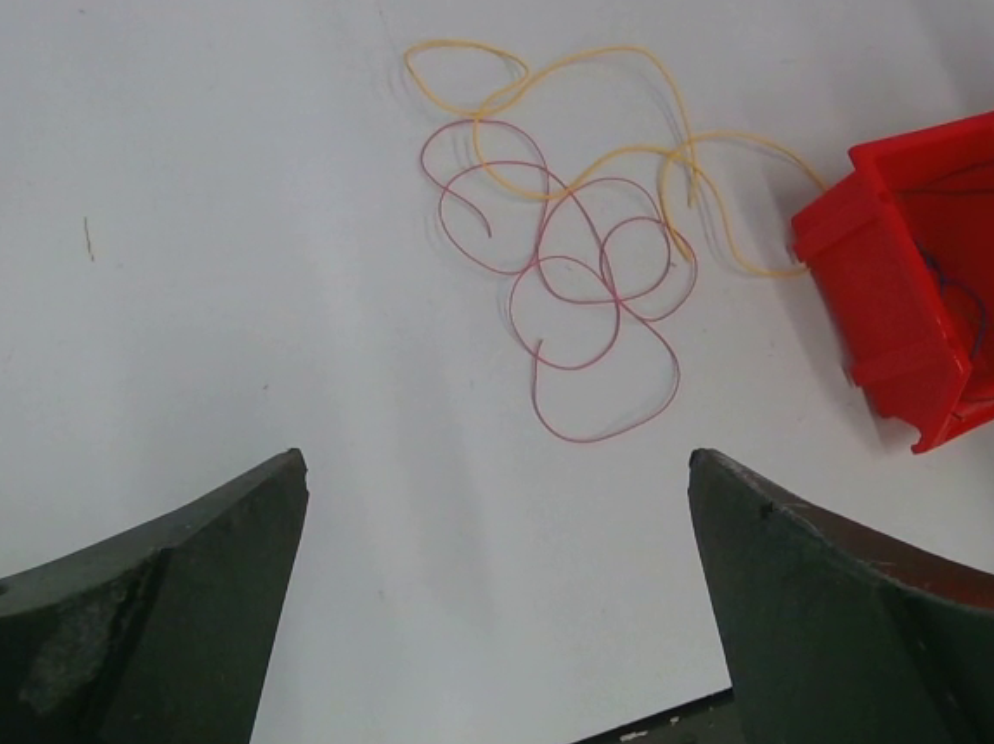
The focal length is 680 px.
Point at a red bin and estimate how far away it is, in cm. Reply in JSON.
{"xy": [925, 360], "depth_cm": 38.0}
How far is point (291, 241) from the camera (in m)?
0.381
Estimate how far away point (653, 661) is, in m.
0.366
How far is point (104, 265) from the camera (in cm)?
35.6
